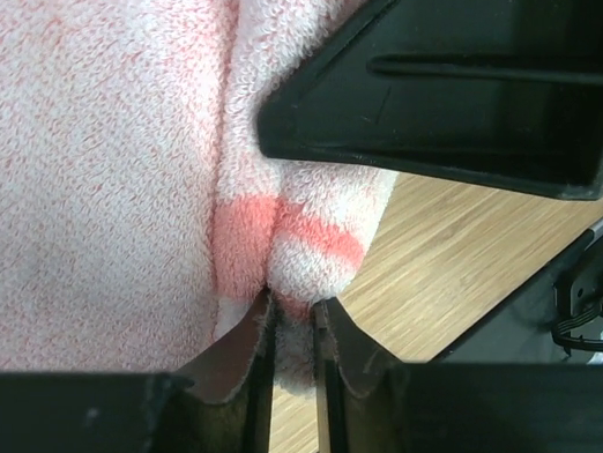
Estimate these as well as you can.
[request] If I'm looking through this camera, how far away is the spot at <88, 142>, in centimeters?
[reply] approx. 11.8 cm
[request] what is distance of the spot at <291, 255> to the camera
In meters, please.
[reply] approx. 0.131 m
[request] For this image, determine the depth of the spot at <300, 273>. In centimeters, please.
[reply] approx. 13.1 cm
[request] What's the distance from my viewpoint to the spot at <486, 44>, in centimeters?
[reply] approx. 9.5 cm
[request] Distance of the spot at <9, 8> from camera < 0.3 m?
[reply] yes
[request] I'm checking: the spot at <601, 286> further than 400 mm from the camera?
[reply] no
